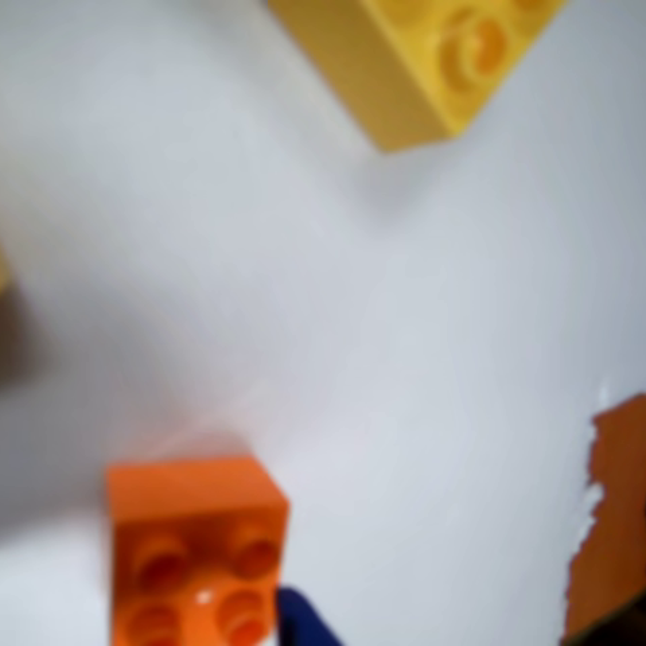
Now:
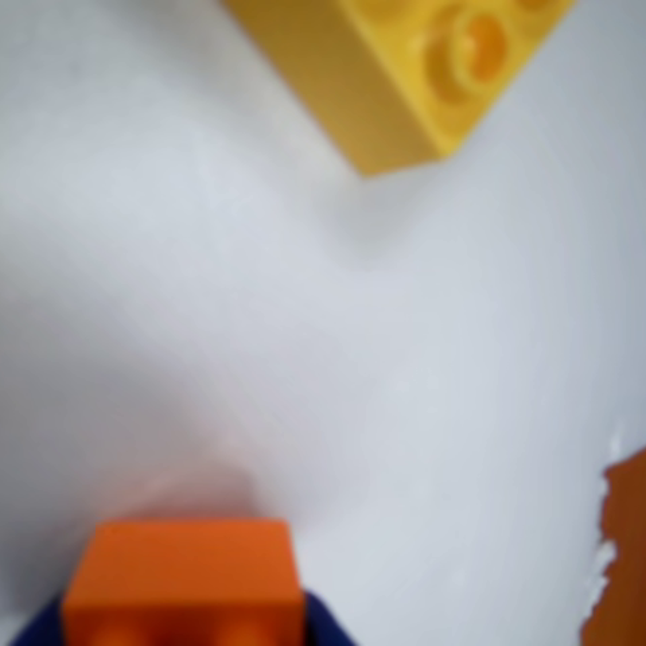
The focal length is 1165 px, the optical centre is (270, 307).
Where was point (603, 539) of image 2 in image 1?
[591, 481]
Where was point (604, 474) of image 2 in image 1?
[593, 421]
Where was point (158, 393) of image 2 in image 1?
[204, 340]
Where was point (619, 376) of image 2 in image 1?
[607, 333]
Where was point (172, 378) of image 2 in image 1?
[217, 328]
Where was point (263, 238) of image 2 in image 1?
[295, 207]
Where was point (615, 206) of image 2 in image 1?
[604, 181]
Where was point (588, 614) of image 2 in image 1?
[577, 550]
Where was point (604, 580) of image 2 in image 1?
[592, 520]
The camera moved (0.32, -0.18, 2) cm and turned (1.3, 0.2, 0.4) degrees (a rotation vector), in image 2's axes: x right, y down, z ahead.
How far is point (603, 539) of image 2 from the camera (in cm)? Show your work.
Same point in image 1: (591, 481)
Lens distortion: small
Corrected for the turn = (591, 481) rotated by (-1.3, -0.2, -0.4) degrees = (589, 506)
Shift in y = 506 - 539 = -33 px
Pixels from centre = 506 - 307 = 199 px
Depth = (focal length * move down - pixels from centre * move ahead) / shift = (1165 * (-0.18) - 199 * 2) / (-33) = (-209.7 - 398) / (-33) = -607.7 / (-33) = 18.4 cm
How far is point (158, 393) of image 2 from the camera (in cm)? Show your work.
Same point in image 1: (204, 340)
Lens distortion: small
Corrected for the turn = (204, 340) rotated by (-1.3, -0.2, -0.4) degrees = (200, 367)
Shift in x = 200 - 158 = 42 px
Pixels from centre = 200 - 270 = -70 px
Depth = (focal length * move right - pixels from centre * move ahead) / shift = (1165 * 0.32 - (-70) * 2) / 42 = (372.8 - (-140)) / 42 = 512.8 / 42 = 12.2 cm
